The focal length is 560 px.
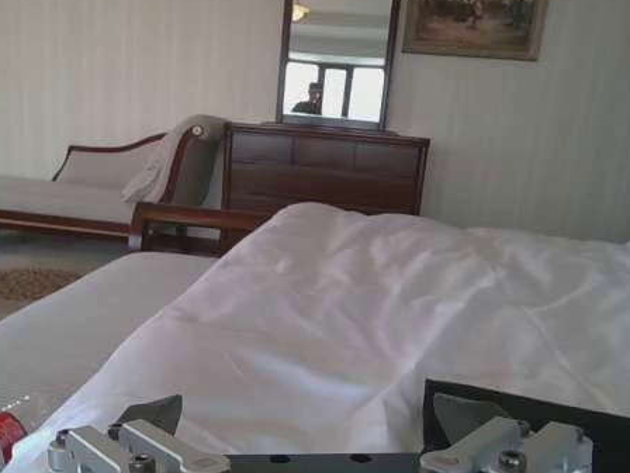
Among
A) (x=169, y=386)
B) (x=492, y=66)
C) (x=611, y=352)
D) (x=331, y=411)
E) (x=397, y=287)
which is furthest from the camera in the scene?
(x=492, y=66)

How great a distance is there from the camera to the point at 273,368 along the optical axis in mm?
504

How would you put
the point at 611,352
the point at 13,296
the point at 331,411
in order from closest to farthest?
the point at 331,411 → the point at 611,352 → the point at 13,296

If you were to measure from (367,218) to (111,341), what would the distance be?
0.77 m

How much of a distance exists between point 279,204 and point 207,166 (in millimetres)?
499

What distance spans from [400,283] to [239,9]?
3.09 m

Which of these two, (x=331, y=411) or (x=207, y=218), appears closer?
(x=331, y=411)

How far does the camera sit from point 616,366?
64.6 centimetres

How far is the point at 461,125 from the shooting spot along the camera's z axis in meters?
3.58

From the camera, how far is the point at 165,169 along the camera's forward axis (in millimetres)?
3022

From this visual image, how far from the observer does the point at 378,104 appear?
356.1 centimetres

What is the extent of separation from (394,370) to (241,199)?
9.062ft

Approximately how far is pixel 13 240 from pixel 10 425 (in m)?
3.33

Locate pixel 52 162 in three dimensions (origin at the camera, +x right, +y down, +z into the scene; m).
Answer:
(-1.819, -0.513, 3.777)

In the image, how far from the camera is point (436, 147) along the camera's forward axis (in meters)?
3.61

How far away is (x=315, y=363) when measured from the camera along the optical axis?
55.2 cm

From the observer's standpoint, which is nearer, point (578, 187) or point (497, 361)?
point (497, 361)

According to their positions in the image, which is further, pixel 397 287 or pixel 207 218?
pixel 207 218

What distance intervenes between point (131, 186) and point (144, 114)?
73.7 cm

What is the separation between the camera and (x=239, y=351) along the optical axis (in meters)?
0.51

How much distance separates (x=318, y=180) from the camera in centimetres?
321.4

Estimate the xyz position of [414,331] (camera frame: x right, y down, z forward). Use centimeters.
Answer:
(12.4, 12.0, 69.9)

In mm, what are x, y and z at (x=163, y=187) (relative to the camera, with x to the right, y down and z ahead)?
(-827, -263, 3015)
